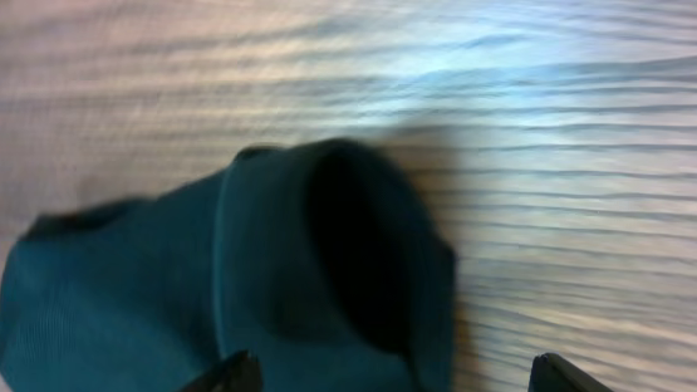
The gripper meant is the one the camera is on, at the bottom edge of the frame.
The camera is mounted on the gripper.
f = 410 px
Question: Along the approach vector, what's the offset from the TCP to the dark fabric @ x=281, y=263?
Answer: 2 in

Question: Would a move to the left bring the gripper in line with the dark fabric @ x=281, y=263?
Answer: yes

